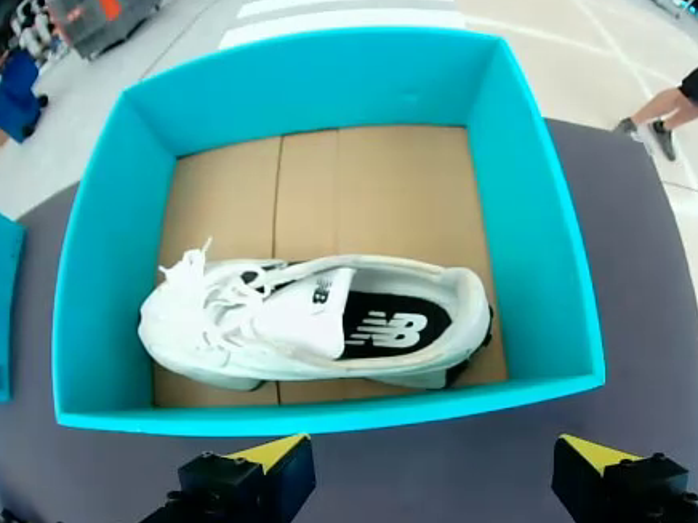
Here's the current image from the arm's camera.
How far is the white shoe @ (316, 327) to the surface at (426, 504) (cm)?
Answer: 19.9 centimetres.
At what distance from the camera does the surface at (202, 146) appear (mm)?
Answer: 368 millimetres.
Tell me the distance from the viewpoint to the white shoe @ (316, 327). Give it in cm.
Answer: 19.1 centimetres.
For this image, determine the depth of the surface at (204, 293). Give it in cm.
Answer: 22.8 centimetres.
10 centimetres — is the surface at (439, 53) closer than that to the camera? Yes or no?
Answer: No.
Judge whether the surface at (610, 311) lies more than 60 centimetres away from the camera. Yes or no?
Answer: No.
